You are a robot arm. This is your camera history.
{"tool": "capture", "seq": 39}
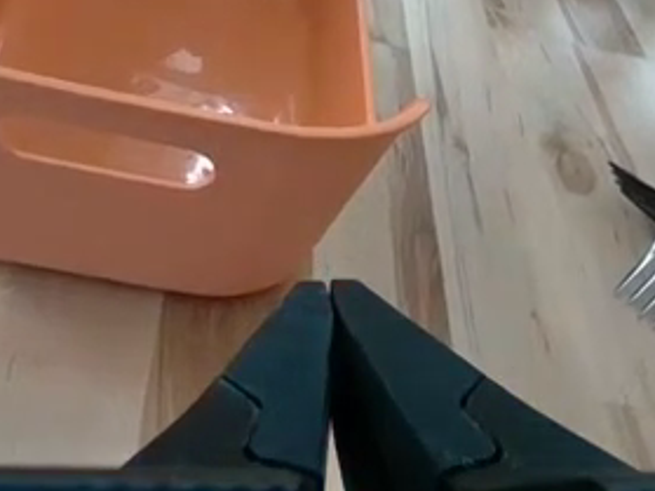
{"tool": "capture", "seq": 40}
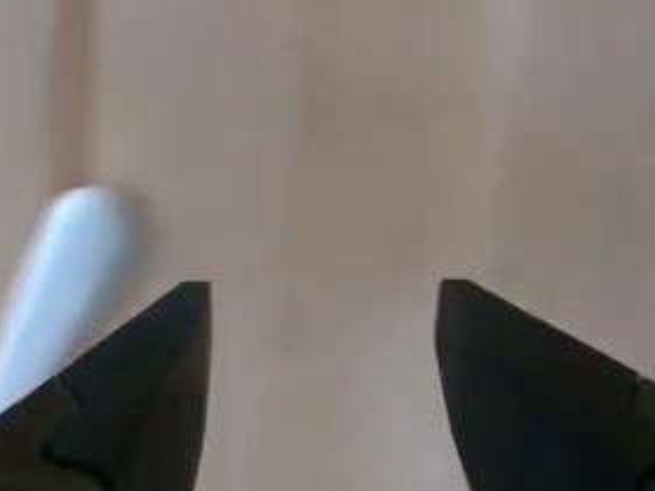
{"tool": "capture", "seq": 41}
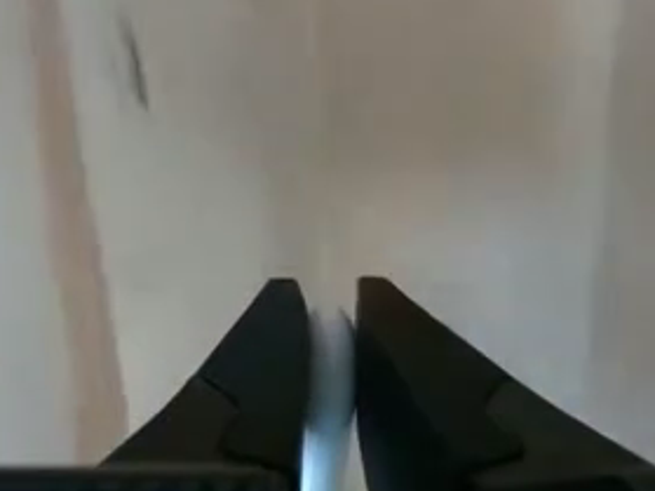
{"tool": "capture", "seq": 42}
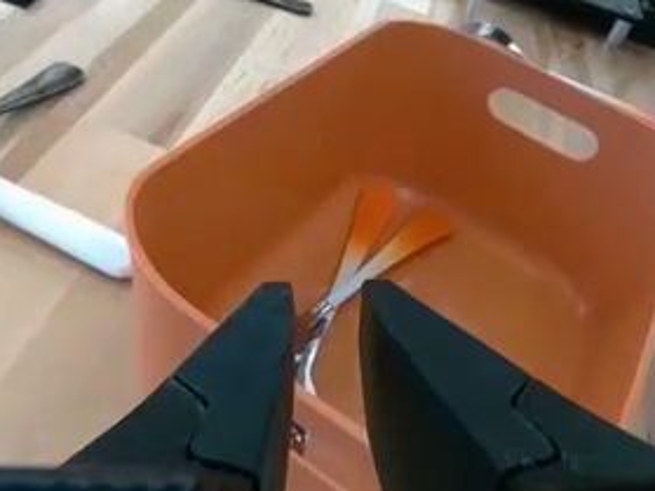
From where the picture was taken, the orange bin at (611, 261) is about 12.6 inches away.
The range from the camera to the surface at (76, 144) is 12.5 inches.
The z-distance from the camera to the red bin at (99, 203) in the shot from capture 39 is 7.0 inches.
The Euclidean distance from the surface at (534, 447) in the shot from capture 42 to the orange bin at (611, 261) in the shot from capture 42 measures 10.8 inches.
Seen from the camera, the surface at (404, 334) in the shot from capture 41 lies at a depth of 3.4 inches.
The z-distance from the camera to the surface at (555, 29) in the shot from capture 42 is 22.0 inches.
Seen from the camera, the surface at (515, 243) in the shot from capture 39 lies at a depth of 10.8 inches.
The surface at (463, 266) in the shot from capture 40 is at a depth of 6.1 inches.
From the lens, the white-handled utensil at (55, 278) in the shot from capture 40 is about 6.2 inches away.
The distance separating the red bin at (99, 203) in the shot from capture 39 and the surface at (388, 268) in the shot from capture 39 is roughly 4.1 inches.
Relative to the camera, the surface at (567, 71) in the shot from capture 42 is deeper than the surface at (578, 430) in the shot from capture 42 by 17.4 inches.
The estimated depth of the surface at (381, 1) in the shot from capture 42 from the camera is 20.2 inches.
